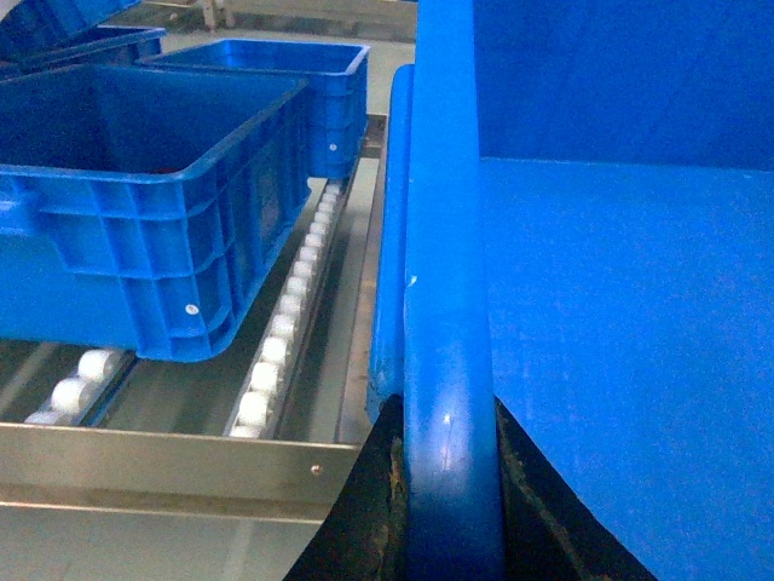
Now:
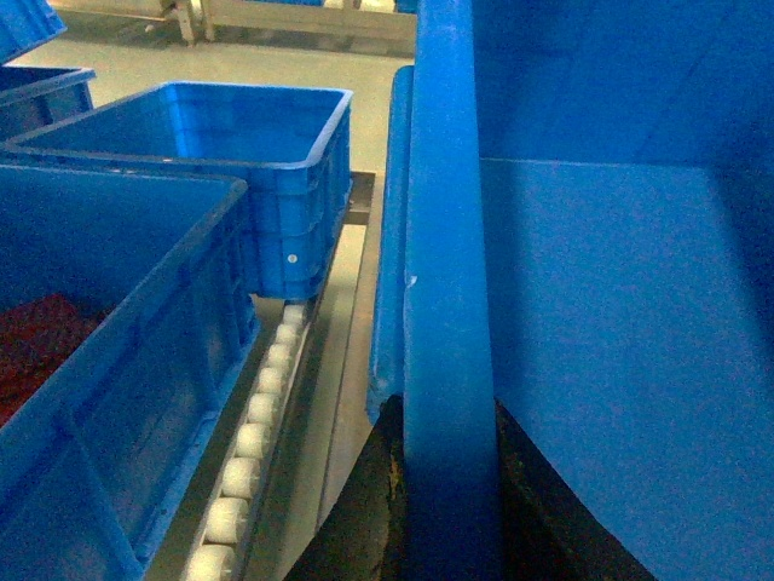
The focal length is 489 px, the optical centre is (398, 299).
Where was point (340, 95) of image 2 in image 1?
[359, 48]
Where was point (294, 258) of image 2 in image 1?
[334, 147]
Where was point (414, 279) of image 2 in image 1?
moved
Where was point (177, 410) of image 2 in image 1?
[274, 203]
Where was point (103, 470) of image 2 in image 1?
[253, 196]
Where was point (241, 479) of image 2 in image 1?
[310, 256]
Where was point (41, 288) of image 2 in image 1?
[157, 165]
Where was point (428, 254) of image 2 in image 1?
moved
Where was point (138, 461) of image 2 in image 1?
[261, 212]
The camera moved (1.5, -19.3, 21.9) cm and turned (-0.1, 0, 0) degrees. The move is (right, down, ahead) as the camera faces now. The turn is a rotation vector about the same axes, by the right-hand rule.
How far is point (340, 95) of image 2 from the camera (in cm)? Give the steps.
In image 1: (359, 48)
Lens distortion: small
Corrected for the turn = (359, 48) rotated by (0.1, 0, 0) degrees = (359, 47)
Parallax in y = 47 − 95 = -48 px
Pixels from centre = 47 − 299 = -252 px
Depth = (focal length × move down − pixels from centre × move ahead) / parallax = (489 × (-19.3) − (-252) × 21.9) / (-48) = (-9437.7 − (-5518.8)) / (-48) = -3918.9 / (-48) = 81.6 cm
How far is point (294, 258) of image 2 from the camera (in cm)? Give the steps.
In image 1: (334, 147)
Lens distortion: small
Corrected for the turn = (334, 147) rotated by (0.1, 0, 0) degrees = (334, 146)
Parallax in y = 146 − 258 = -112 px
Pixels from centre = 146 − 299 = -153 px
Depth = (focal length × move down − pixels from centre × move ahead) / parallax = (489 × (-19.3) − (-153) × 21.9) / (-112) = (-9437.7 − (-3350.7)) / (-112) = -6087 / (-112) = 54.3 cm
